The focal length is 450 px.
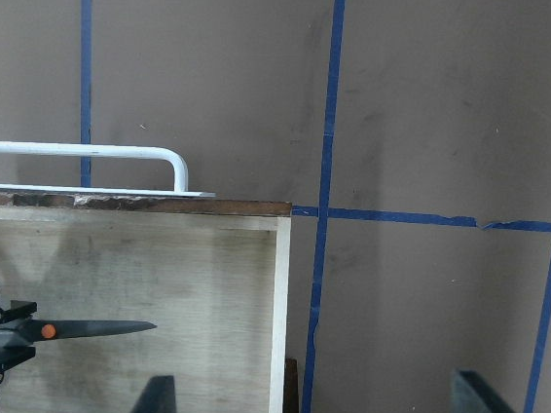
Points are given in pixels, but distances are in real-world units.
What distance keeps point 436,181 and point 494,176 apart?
0.055 meters

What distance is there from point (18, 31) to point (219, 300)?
329 millimetres

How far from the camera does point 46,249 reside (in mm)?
354

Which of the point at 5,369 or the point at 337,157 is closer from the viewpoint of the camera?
the point at 5,369

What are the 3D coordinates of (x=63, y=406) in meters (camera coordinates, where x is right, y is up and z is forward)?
(-0.168, -0.159, 0.355)

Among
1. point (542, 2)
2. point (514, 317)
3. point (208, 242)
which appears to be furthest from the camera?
point (514, 317)

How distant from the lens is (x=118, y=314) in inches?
13.86

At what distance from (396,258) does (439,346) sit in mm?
104

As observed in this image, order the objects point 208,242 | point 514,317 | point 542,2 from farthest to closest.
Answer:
point 514,317
point 542,2
point 208,242

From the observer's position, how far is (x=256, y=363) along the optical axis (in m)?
0.350

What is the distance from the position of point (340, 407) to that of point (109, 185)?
13.15 inches

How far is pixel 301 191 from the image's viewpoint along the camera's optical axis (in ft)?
1.471

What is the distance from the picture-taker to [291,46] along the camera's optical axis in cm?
43.0

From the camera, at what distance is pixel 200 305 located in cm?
35.0

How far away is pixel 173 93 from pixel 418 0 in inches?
9.60

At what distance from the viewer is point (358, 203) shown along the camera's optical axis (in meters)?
0.447

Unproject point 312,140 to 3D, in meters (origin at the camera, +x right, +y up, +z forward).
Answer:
(0.036, 0.064, 0.441)

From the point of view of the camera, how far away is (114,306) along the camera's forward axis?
0.352m

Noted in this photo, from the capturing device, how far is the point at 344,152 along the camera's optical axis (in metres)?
0.442

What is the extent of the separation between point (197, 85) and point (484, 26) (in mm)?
273

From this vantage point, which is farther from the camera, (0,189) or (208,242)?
(208,242)

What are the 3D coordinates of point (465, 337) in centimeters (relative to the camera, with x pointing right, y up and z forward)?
(19.6, -13.5, 46.1)

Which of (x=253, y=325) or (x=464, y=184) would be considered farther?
(x=464, y=184)
